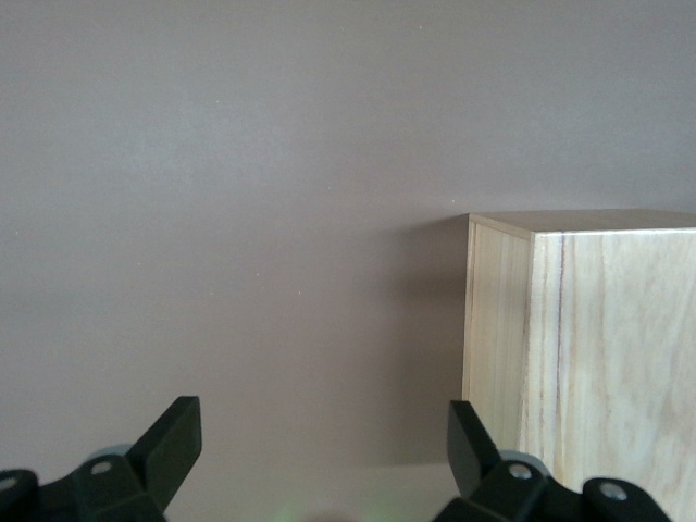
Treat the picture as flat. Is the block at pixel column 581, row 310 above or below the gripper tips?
Above.
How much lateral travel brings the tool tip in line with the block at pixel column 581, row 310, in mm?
Right: 240 millimetres.
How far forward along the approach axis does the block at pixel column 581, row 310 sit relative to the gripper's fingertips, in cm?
25.6 centimetres.
